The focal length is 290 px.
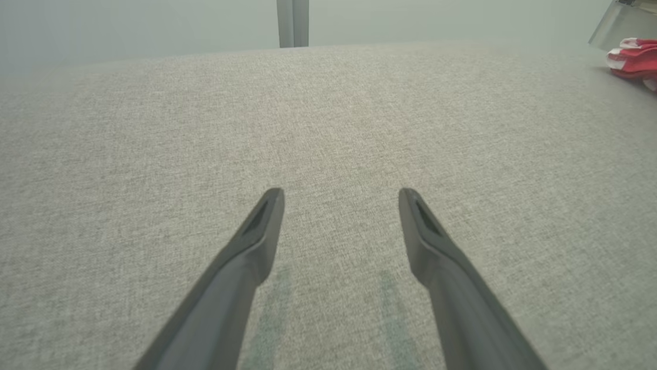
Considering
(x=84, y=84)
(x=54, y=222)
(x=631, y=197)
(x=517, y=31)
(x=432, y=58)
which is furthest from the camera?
(x=517, y=31)

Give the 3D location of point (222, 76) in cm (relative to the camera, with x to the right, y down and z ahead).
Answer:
(-9.8, -10.0, 26.4)

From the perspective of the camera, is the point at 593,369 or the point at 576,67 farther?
the point at 576,67

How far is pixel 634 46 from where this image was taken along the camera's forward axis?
317 mm

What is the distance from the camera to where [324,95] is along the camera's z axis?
24.3 centimetres

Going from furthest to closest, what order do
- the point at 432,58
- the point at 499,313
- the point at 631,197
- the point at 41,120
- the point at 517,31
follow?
the point at 517,31 > the point at 432,58 > the point at 41,120 > the point at 631,197 > the point at 499,313

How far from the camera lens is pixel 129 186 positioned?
0.162 m

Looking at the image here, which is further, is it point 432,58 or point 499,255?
point 432,58

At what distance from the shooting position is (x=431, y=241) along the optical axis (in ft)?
0.266

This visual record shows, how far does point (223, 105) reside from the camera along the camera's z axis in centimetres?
22.5

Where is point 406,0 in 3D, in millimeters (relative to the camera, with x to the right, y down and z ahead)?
(182, -434, 658)

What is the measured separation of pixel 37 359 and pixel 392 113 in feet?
0.781

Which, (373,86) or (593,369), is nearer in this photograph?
(593,369)

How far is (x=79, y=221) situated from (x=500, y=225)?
22.5 cm

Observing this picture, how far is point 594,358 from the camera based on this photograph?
119mm

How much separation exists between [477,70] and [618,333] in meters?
0.263

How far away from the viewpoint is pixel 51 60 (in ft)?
1.696

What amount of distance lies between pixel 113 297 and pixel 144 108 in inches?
6.03

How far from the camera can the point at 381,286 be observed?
13.1cm

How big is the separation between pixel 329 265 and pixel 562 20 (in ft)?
3.700

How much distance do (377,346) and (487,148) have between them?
15.8 cm

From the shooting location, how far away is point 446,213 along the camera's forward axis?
0.160 meters

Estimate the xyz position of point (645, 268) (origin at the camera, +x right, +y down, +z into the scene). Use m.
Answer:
(0.176, 0.047, 0.148)
